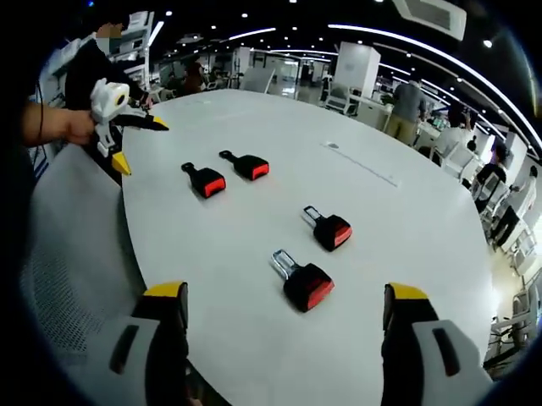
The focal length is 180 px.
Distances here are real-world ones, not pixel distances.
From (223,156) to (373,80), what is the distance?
5370mm

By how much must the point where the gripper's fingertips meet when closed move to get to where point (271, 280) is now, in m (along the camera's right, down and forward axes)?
(-0.012, 0.033, 0.092)

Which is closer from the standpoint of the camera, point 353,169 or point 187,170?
point 187,170

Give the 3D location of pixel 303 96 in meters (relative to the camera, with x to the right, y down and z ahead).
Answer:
(0.763, -3.258, 4.553)

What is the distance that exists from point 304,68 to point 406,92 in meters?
4.447

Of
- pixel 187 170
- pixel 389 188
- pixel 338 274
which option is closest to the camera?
pixel 338 274

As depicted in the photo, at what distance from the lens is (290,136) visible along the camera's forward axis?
1.883ft

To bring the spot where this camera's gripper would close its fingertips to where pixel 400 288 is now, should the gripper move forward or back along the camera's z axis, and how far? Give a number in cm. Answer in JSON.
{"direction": "back", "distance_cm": 4.3}

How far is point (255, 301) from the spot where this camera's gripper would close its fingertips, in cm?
9.2

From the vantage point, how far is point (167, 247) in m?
0.231

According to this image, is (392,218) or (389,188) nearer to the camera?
(392,218)

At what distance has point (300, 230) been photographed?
0.930ft

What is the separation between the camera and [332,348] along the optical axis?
153 mm

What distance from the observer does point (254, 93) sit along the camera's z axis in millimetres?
1315

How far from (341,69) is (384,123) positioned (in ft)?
9.276

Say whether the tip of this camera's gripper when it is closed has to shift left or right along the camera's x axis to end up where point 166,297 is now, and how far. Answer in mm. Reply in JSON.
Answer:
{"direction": "left", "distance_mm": 67}

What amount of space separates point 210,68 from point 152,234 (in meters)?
6.386

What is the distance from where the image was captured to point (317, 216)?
11.71 inches

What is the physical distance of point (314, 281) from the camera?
0.631 feet

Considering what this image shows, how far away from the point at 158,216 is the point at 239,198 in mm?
156

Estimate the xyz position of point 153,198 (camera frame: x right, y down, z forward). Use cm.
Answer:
(-25.3, -1.7, 30.3)

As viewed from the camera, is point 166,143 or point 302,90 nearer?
point 166,143

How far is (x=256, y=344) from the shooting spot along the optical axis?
0.155 metres

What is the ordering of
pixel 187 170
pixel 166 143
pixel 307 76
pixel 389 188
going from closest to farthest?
1. pixel 187 170
2. pixel 389 188
3. pixel 166 143
4. pixel 307 76

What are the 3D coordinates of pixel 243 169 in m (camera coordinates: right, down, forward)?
(-0.072, -0.078, 0.365)

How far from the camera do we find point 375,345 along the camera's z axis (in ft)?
0.495

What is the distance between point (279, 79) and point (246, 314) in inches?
244.52
